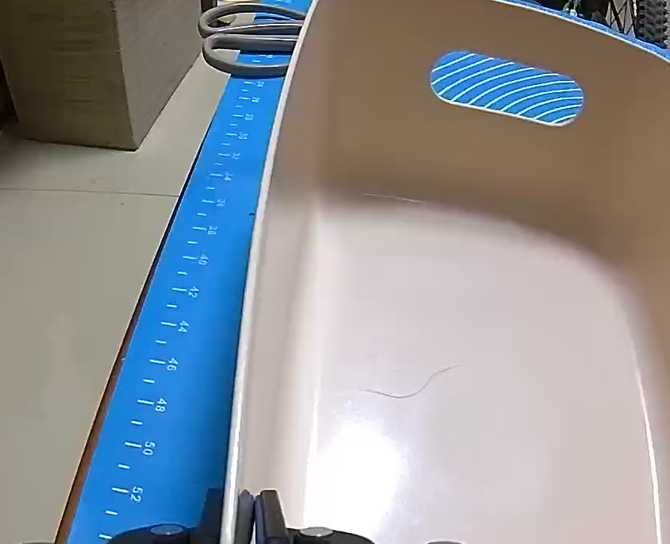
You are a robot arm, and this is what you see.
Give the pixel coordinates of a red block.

The camera can't see the red block from here.

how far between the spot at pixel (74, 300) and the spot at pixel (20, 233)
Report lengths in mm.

~178 mm

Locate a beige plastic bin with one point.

(482, 337)

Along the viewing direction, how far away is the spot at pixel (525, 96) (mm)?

Close to 421 mm.

